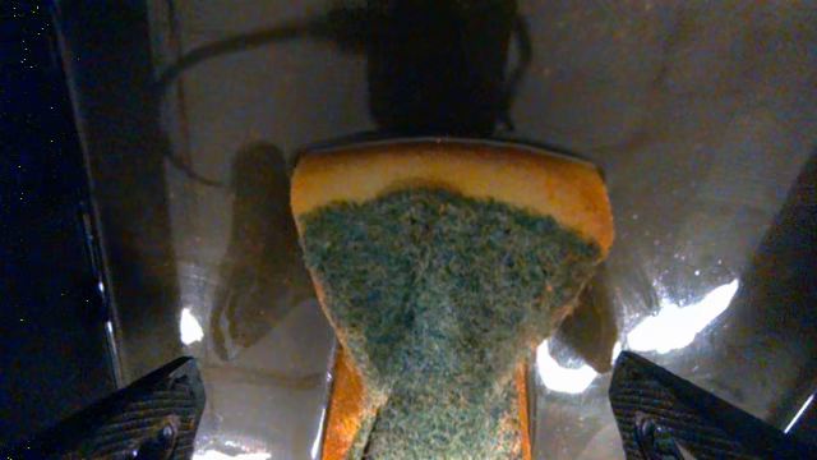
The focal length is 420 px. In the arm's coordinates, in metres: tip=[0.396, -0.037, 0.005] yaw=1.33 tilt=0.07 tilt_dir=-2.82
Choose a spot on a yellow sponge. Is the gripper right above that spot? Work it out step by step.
Yellow sponge: pixel (439, 294)
Going straight down, the gripper lands at: (406, 338)
Error right in the image ≈ 0.007 m
Error up in the image ≈ 0.027 m
Image right, in the arm's axes = (cos(yaw), sin(yaw)) = (cos(1.33), sin(1.33)) = (0.238, 0.971)
Image up, in the arm's axes = (-sin(yaw), cos(yaw)) = (-0.971, 0.238)
Move = error right * image right + error up * image up = 0.007 * (0.238, 0.971) + 0.027 * (-0.971, 0.238) = (-0.025, 0.013) m
Target = tip + move = (0.396, -0.037) + (-0.025, 0.013) = (0.371, -0.024) m
Distance to move = sqrt((-0.025)^2 + 0.013^2) = 0.028 m
Lined up (within 0.02 m)? 0.028 >= 0.02, so no
